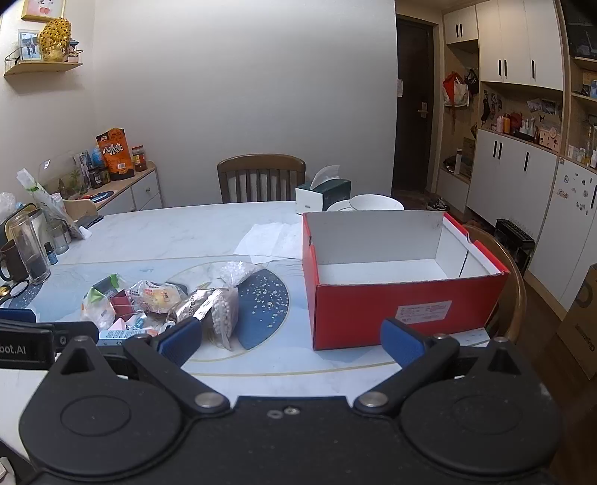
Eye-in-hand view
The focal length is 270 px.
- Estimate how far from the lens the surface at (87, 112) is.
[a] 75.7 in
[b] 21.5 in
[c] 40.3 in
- [c]
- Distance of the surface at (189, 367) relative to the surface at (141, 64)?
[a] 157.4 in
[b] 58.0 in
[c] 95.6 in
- [b]
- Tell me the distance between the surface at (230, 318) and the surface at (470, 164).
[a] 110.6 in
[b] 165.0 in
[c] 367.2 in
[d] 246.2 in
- [a]
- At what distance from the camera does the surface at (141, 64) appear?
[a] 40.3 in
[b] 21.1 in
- [a]
